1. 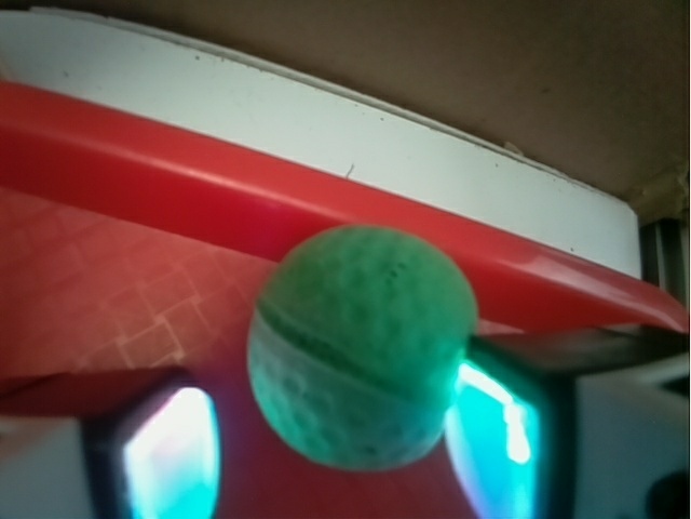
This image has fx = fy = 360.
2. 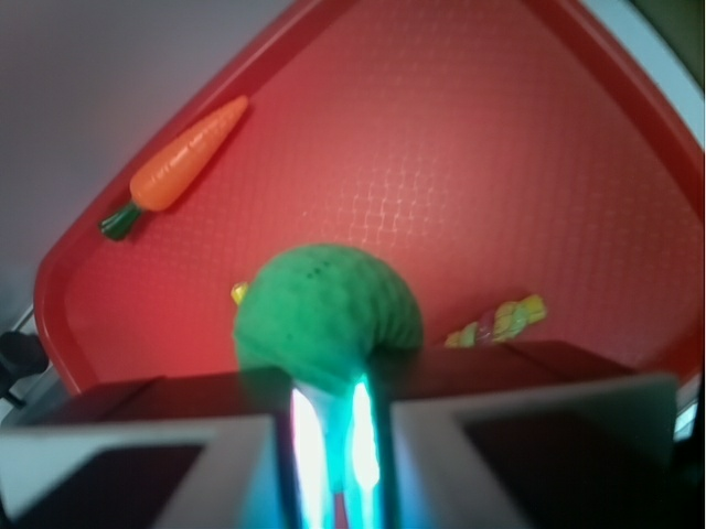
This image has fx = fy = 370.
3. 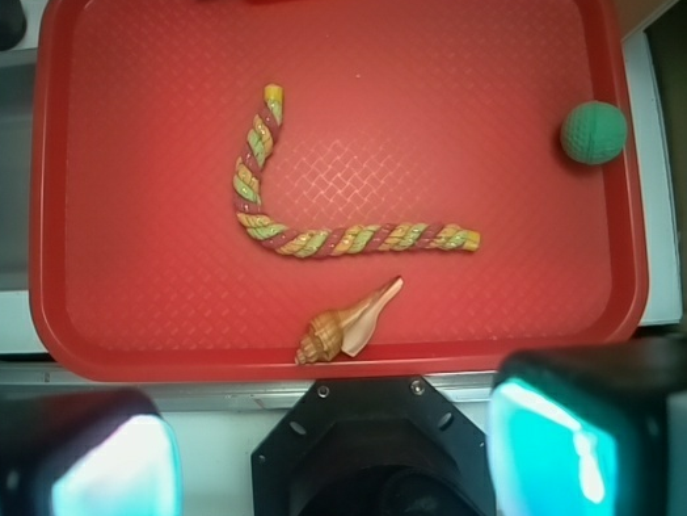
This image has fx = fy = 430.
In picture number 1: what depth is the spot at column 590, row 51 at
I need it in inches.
About 3 inches.
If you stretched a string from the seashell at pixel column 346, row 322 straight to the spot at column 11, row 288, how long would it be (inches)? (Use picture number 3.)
About 10 inches.
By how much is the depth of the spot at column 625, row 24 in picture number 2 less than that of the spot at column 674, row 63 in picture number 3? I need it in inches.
5 inches.
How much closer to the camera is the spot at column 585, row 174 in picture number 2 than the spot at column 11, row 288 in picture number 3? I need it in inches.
4 inches.
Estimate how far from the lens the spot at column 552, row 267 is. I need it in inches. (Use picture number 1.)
About 3 inches.
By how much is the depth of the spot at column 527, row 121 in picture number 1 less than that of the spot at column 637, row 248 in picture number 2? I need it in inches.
3 inches.
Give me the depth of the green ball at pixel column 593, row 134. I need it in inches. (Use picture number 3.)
About 11 inches.
